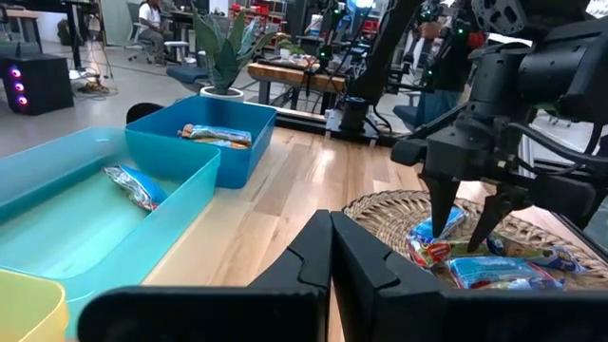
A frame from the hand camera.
pixel 575,191 or pixel 62,297 farther away: pixel 575,191
pixel 64,71 depth value (meters): 2.618
point-to-point distance pixel 104,41–pixel 575,191 (meters): 4.555
pixel 119,163 or pixel 104,41 farther away: pixel 104,41
